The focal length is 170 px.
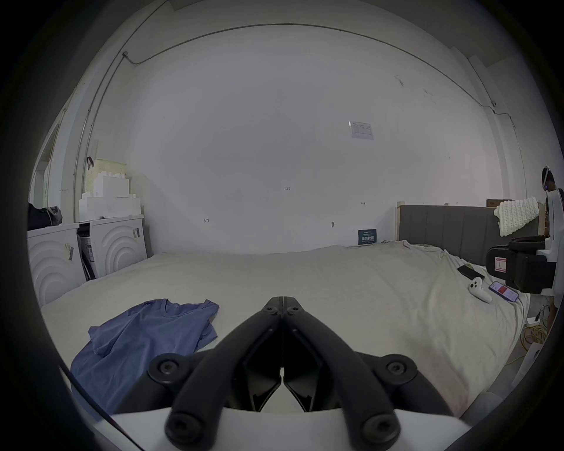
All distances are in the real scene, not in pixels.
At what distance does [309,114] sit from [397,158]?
2.863ft

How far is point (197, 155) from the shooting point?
1159 mm

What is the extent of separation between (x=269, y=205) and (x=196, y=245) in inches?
26.71

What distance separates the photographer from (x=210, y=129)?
113.7 cm

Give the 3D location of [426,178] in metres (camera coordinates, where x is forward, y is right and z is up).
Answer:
(1.213, 1.444, 0.482)

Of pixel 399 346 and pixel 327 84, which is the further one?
pixel 327 84

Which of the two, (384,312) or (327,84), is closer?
(384,312)

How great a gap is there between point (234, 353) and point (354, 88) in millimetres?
1831

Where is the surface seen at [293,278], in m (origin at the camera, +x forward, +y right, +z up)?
(0.706, 0.045, -0.230)

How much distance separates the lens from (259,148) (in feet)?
3.837

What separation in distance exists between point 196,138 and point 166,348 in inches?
55.92

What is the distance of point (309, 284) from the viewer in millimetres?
643

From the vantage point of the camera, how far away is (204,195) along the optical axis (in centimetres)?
119.7

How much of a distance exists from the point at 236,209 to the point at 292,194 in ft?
1.418

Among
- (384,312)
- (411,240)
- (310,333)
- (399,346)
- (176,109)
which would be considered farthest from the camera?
(176,109)

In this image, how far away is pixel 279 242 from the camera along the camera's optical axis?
124.3 cm

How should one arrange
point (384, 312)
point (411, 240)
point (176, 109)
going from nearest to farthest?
point (384, 312) → point (411, 240) → point (176, 109)

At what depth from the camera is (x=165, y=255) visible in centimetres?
104.4

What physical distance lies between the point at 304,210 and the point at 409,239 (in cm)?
83.9

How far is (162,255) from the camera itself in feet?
3.390

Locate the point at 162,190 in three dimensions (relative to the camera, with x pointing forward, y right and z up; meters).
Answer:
(1.179, -1.039, 0.309)

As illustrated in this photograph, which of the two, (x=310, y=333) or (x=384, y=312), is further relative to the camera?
(x=384, y=312)

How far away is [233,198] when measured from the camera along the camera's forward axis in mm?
1206
